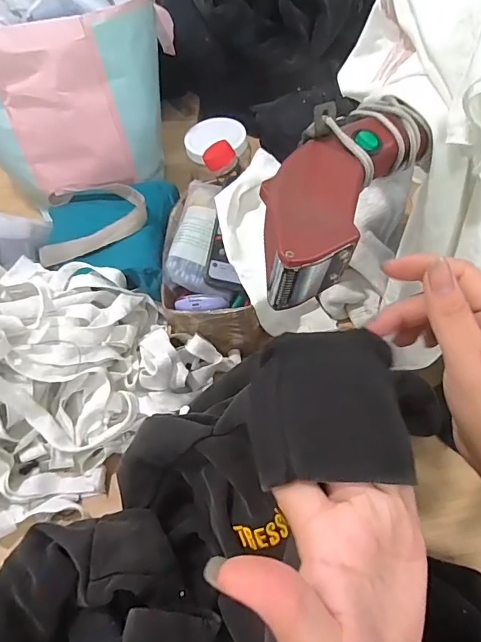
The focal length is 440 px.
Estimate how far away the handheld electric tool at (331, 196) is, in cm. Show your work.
Edge pixels: (409, 105), (269, 303)
Real size across the line of sight ≈ 15.8 cm
Size in pixels = √((409 − 269)² + (303 − 105)²) = 242 px
Distance from the camera = focal length × real size ÷ size in pixels = 440 × 15.8 ÷ 242 = 28.7 cm
